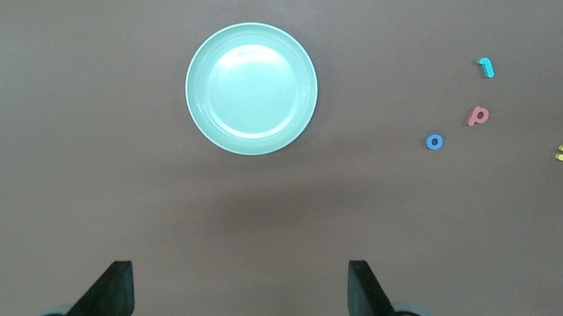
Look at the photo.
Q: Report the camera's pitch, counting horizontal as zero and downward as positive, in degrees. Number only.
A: 77
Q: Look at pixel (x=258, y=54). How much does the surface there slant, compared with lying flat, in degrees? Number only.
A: 3
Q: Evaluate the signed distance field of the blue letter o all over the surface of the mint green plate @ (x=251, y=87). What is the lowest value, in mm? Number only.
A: 186
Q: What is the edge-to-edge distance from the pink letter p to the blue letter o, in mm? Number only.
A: 44
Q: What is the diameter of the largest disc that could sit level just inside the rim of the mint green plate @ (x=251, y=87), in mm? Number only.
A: 184
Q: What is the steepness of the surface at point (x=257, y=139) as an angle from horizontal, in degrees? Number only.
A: 25
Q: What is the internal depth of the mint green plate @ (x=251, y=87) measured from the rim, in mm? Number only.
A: 17
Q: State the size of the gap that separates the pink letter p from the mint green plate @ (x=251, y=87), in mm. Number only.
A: 241
